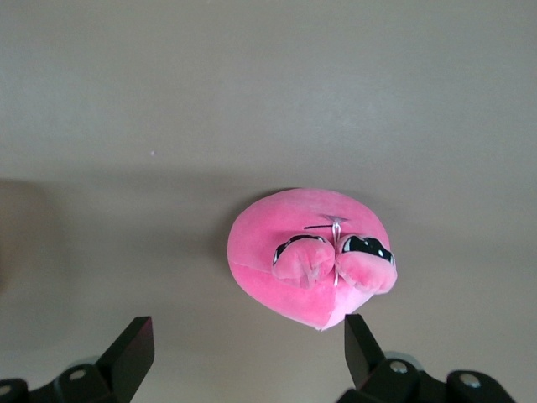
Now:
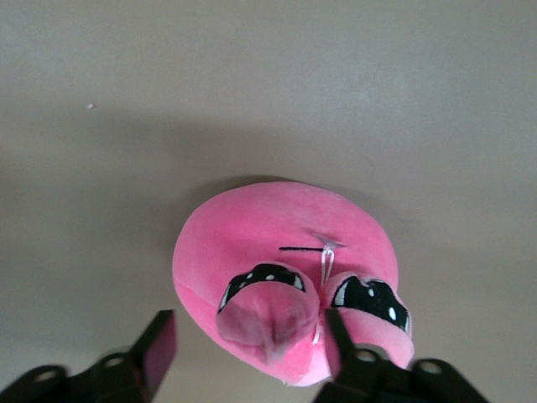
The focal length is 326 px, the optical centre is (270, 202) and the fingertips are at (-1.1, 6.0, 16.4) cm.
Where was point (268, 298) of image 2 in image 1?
[303, 247]
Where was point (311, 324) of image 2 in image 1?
[331, 261]
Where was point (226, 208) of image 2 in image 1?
[263, 209]
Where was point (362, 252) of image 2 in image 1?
[360, 226]
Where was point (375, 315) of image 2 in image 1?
[369, 253]
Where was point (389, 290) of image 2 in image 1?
[378, 242]
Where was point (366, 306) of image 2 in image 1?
[363, 249]
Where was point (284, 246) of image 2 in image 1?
[306, 226]
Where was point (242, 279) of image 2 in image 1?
[284, 244]
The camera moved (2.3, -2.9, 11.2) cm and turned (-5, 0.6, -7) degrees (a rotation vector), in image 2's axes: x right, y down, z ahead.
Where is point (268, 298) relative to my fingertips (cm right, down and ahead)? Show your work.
Match in image 1: (303, 247)
Lens distortion: small
With the camera's turn undone = (303, 247) rotated by (5, -0.6, 7) degrees = (295, 222)
Disparity in y = 222 - 298 = -76 px
Pixels from centre = 222 - 202 = 20 px
Depth = (focal length × move down - pixels from centre × move ahead) / disparity = (326 × (-2.9) - 20 × 11.2) / (-76) = (-945.4 - 224) / (-76) = -1169.4 / (-76) = 15.4 cm
Right of the camera = (x - centre x) × depth / focal length = (268 - 270) × 15.4 / 326 = -0.1 cm
Down from the camera = (y - centre y) × depth / focal length = (298 - 202) × 15.4 / 326 = 4.5 cm
From the fingertips = (right, down, depth) - fingertips = (-0.1, 4.5, 15.4) - (-1.1, 6.0, 16.4) = (1.0, -1.5, -1.0) cm
Between the fingers? maybe
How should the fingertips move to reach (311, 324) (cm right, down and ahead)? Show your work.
Match in image 1: (331, 261)
Lens distortion: small
With the camera's turn undone = (331, 261) rotated by (5, -0.6, 7) degrees = (321, 239)
Disparity in y = 239 - 324 = -85 px
Pixels from centre = 239 - 202 = 37 px
Depth = (focal length × move down - pixels from centre × move ahead) / disparity = (326 × (-2.9) - 37 × 11.2) / (-85) = (-945.4 - 414.4) / (-85) = -1359.8 / (-85) = 16.0 cm
Right of the camera = (x - centre x) × depth / focal length = (311 - 270) × 16.0 / 326 = 2.0 cm
Down from the camera = (y - centre y) × depth / focal length = (324 - 202) × 16.0 / 326 = 6.0 cm
From the fingertips = (right, down, depth) - fingertips = (2.0, 6.0, 16.0) - (-1.1, 6.0, 16.4) = (3.1, 0.0, -0.4) cm
Between the fingers? maybe
